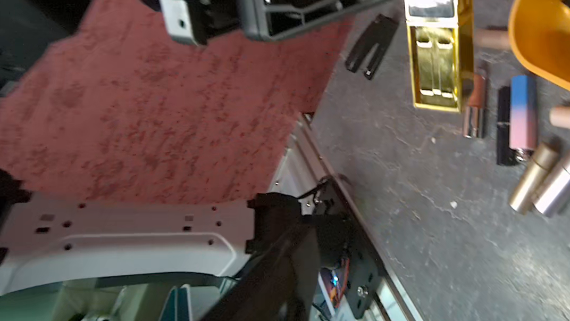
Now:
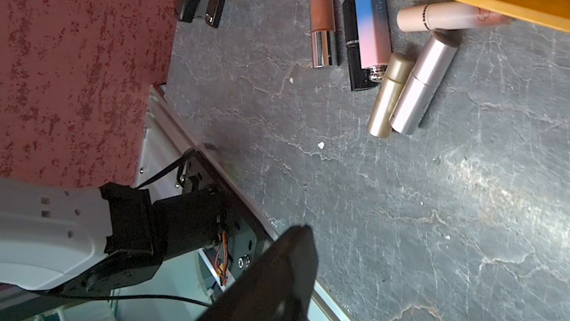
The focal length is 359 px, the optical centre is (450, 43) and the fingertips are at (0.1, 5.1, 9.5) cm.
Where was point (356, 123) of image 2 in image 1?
[492, 193]
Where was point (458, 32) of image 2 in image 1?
out of view
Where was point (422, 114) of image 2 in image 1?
[563, 202]
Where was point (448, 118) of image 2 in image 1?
out of view
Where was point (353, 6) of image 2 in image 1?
[508, 93]
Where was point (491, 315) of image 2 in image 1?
out of view
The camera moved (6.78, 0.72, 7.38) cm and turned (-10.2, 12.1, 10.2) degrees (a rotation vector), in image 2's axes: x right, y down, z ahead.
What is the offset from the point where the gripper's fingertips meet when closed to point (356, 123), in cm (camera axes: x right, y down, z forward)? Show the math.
In image 1: (492, 193)
Lens distortion: small
Corrected for the turn = (492, 193) rotated by (10.2, -12.1, -10.2) degrees = (435, 119)
Disparity in x = 435 − 356 = 79 px
Pixels from centre = 435 − 450 = -15 px
Depth = (focal length × move right − pixels from centre × move ahead) / disparity = (359 × 6.78 − (-15) × 7.38) / 79 = (2434.02 − (-110.7)) / 79 = 2544.72 / 79 = 32.2 cm
Right of the camera ≈ -8.4 cm
Down from the camera ≈ 6.7 cm
From the fingertips = (right, down, depth) − fingertips = (-8.4, 6.7, 32.2) − (0.1, 5.1, 9.5) = (-8.5, 1.6, 22.7) cm
Would closing now pinch that exact spot? no
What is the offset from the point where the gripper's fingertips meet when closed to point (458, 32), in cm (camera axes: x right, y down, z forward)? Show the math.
In image 1: out of view, so can't triangulate
Estimated depth ≈ 27.2 cm
Right of the camera = (x − centre x) × depth / focal length = (458 − 450) × 27.2 / 359 = 0.6 cm
Down from the camera = (y − centre y) × depth / focal length = (32 − 43) × 27.2 / 359 = -0.8 cm
From the fingertips = (right, down, depth) − fingertips = (0.6, -0.8, 27.2) − (0.1, 5.1, 9.5) = (0.5, -5.9, 17.7) cm
Would closing now pinch that exact spot? no
